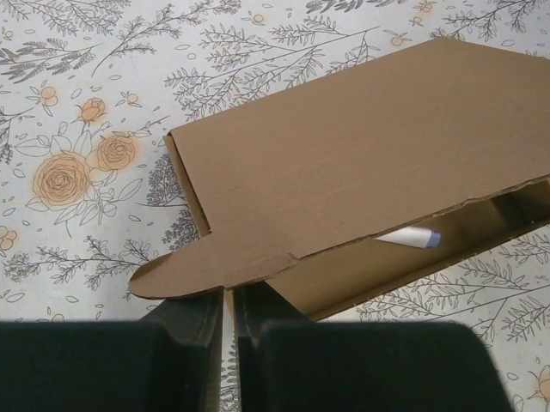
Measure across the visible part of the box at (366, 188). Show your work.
Real size ≈ 13.4 cm
Opposite edges: (327, 75), (401, 285)
Size in pixels = √((401 - 327)² + (285 - 75)²) = 223 px
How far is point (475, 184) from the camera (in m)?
0.11
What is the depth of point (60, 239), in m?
0.24
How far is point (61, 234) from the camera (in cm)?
23.9
